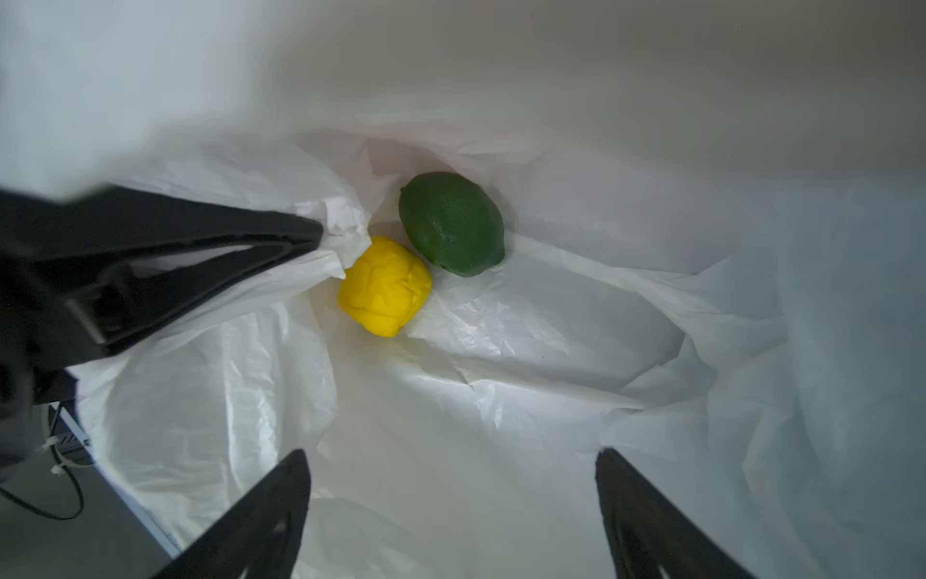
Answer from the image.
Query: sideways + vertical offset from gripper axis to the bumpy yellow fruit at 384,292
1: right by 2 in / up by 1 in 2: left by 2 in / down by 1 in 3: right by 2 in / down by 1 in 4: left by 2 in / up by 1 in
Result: 2
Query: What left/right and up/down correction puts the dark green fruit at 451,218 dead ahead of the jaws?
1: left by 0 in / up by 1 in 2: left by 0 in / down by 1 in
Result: 1
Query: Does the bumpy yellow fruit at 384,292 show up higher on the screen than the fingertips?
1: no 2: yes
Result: 2
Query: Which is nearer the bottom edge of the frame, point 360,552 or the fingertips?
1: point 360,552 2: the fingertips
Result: 1
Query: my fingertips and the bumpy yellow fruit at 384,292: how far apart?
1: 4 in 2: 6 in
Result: 2
